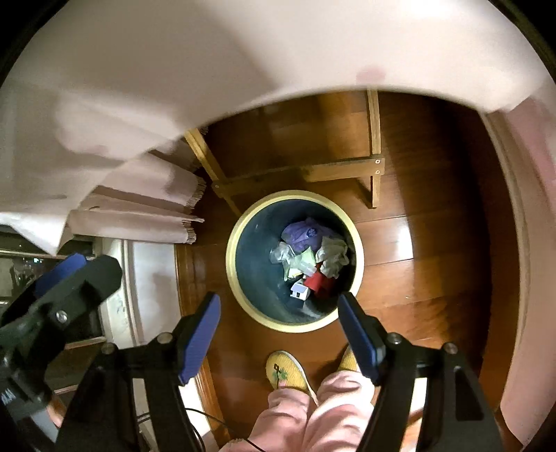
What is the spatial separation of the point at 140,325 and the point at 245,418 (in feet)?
1.792

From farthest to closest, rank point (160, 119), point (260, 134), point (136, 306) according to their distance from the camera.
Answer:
point (260, 134), point (136, 306), point (160, 119)

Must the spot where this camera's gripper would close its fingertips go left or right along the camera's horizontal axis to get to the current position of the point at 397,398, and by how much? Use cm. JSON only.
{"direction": "right", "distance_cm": 3.5}

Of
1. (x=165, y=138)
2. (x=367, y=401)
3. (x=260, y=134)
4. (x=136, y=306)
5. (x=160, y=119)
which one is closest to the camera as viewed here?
(x=160, y=119)

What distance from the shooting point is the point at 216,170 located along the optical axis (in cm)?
48.7

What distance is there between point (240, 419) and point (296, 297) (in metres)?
0.620

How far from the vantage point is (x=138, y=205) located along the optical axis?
0.420 metres

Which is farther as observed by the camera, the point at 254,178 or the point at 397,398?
the point at 254,178

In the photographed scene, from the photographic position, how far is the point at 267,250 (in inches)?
19.70

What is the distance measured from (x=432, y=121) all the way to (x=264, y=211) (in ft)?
2.039

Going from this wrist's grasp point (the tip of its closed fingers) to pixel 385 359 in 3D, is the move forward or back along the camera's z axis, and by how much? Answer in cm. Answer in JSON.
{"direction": "back", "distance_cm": 6.2}

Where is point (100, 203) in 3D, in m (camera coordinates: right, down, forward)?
(-0.359, -0.071, 0.314)

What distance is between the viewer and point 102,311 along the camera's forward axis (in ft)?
1.359

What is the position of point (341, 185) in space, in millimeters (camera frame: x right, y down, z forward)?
(173, -146, 556)

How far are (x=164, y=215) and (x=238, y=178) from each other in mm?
221

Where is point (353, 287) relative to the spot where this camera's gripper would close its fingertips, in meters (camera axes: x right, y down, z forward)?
(0.113, 0.037, 0.176)

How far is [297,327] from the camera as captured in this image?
1.070 feet

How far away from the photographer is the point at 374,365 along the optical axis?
6.5cm

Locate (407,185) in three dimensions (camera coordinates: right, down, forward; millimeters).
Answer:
(357, -149, 500)

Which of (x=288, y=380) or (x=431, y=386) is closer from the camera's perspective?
(x=431, y=386)

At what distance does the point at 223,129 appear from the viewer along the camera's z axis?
707 millimetres

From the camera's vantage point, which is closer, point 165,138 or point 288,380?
point 165,138

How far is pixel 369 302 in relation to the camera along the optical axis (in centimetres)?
51.6

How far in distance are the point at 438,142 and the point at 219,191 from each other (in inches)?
26.24

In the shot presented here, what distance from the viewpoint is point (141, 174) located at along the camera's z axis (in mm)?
407

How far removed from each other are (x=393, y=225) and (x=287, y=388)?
1.707 feet

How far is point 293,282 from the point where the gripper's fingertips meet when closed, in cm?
40.6
